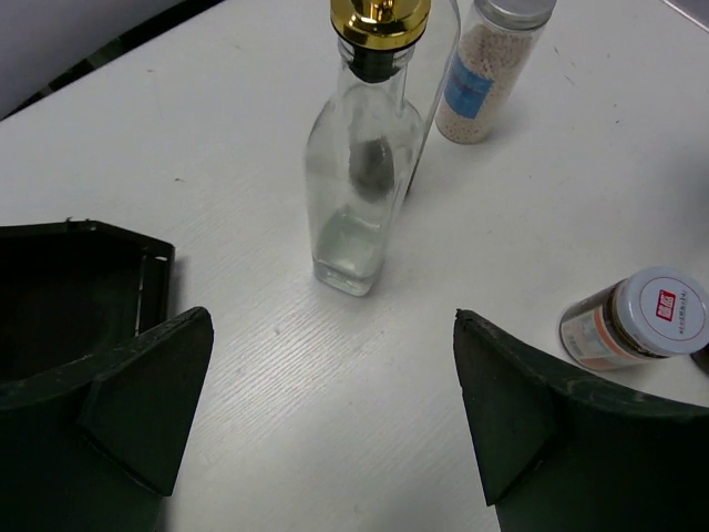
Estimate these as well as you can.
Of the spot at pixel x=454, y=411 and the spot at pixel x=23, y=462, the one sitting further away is the spot at pixel x=454, y=411.
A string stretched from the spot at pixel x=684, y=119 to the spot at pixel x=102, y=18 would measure 640 mm.
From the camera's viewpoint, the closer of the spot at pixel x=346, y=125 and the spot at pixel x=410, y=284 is the spot at pixel x=346, y=125.
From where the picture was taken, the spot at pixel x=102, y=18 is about 468 mm away.
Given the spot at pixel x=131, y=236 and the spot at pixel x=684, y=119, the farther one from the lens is the spot at pixel x=684, y=119.
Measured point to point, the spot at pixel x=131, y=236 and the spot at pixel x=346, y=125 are 221 mm apart.
